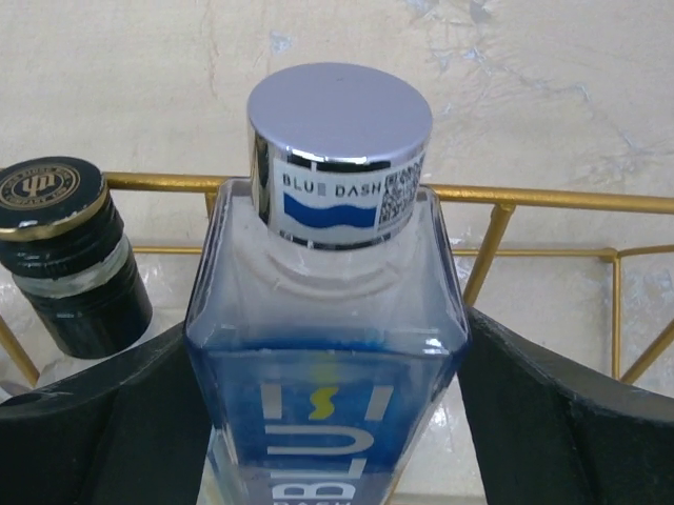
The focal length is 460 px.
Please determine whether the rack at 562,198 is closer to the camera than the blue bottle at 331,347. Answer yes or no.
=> no
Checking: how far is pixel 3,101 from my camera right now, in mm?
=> 329 mm
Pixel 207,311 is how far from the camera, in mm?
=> 91 mm
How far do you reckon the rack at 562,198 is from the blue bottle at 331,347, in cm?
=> 8.7 cm
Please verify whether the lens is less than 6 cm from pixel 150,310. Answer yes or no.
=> no
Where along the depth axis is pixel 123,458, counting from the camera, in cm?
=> 7.6 cm
